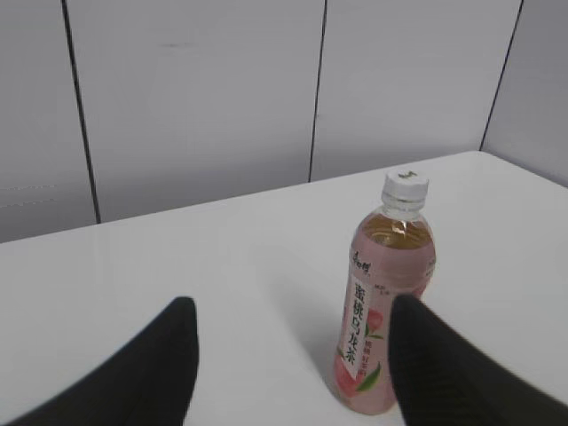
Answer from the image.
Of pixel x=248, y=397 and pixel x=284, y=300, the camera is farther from pixel x=284, y=300.
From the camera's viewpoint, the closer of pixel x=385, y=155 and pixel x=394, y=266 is pixel x=394, y=266.
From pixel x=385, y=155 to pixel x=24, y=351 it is 0.725 metres.
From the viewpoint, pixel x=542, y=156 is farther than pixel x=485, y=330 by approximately 0.388 metres.
